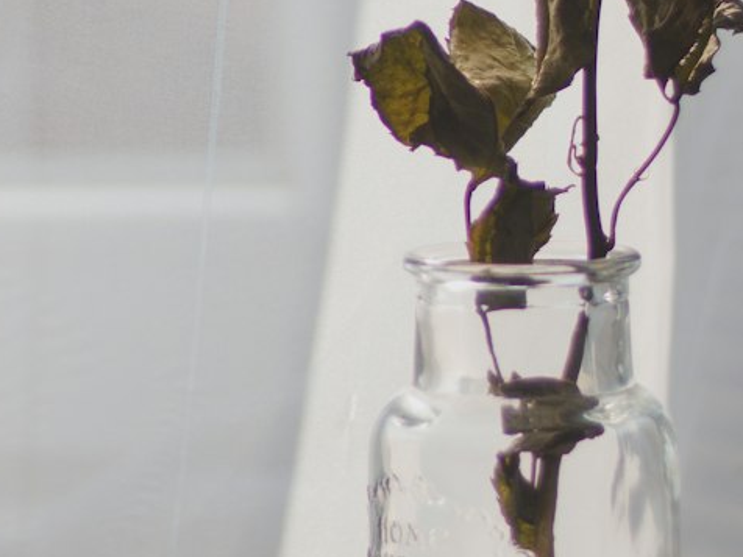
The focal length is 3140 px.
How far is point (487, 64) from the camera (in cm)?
78.8
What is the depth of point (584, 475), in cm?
77.8
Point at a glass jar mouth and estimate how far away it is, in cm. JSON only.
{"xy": [522, 273], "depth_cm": 76.2}
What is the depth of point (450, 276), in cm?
76.6
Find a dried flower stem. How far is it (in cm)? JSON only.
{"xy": [545, 468], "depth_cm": 75.9}
